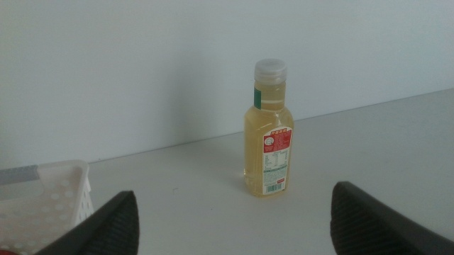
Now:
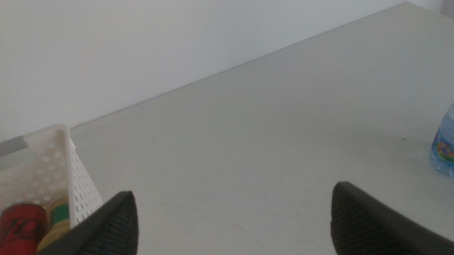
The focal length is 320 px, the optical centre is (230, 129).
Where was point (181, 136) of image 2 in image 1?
[207, 193]
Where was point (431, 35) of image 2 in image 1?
out of view
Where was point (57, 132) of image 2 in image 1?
[74, 169]
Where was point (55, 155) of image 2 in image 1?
[66, 194]
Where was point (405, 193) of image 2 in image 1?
out of view
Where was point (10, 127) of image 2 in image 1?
[29, 150]
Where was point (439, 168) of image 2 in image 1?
out of view
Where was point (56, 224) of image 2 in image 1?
out of view
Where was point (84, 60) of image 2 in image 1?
[123, 95]
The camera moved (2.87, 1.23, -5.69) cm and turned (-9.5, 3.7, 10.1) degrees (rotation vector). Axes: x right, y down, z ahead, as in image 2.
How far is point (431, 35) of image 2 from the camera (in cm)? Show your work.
Match in image 1: out of view, so can't triangulate
Estimated depth ≈ 69.3 cm
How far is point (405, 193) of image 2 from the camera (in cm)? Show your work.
Match in image 1: out of view, so can't triangulate
Estimated depth ≈ 42.8 cm
